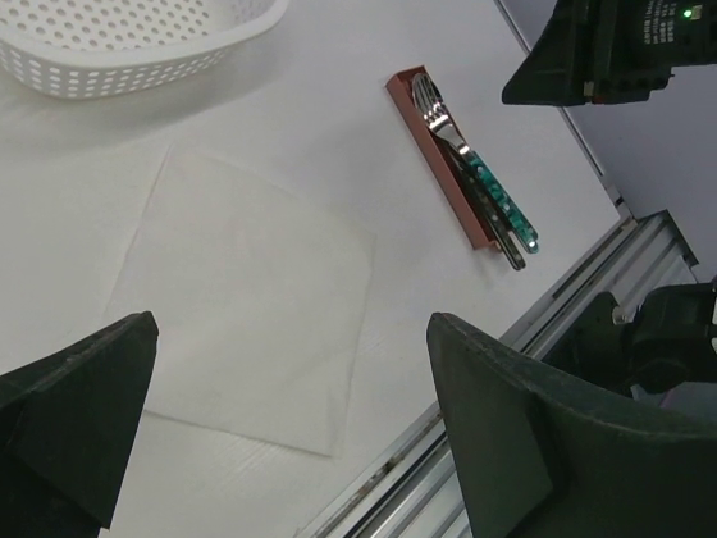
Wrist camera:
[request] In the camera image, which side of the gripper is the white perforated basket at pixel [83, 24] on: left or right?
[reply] Left
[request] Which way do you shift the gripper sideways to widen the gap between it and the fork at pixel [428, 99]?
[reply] Left
